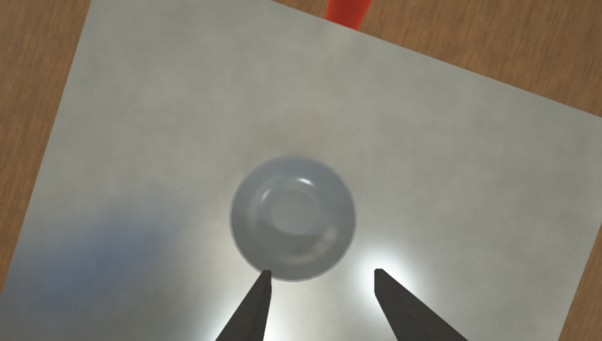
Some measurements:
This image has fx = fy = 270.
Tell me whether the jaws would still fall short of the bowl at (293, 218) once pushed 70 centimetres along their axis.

no

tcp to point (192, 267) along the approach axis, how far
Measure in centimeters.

That'd be 30.0 centimetres.

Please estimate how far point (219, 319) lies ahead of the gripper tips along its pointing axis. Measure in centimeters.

Approx. 29.9 centimetres.

